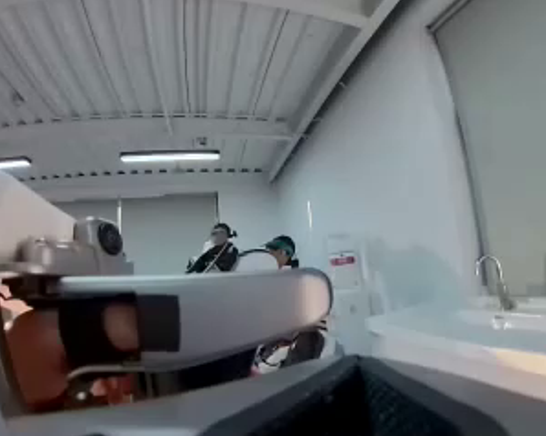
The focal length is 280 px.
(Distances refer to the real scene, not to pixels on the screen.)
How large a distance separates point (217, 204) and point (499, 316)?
4.082 m

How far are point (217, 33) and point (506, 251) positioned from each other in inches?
96.42

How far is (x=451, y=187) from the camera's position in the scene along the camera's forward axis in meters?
1.209

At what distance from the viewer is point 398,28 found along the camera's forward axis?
1.570 meters

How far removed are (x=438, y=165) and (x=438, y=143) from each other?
0.408 ft

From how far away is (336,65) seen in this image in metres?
2.133

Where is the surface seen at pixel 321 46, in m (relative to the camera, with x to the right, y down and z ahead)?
(0.328, -1.459, 2.149)

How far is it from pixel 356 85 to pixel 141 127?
7.702 ft

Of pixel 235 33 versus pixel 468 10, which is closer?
pixel 468 10

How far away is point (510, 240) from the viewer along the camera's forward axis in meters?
0.965

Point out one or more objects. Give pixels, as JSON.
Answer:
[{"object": "vanity", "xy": [526, 341]}]

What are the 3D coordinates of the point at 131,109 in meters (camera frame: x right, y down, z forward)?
(-1.553, -1.123, 2.921)

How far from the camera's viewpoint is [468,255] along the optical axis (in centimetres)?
114.0

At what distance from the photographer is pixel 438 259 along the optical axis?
4.300ft

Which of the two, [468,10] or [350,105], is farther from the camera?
[350,105]

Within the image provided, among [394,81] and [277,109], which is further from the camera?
[277,109]

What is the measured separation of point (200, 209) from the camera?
439.6cm

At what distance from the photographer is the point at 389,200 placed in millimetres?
1771
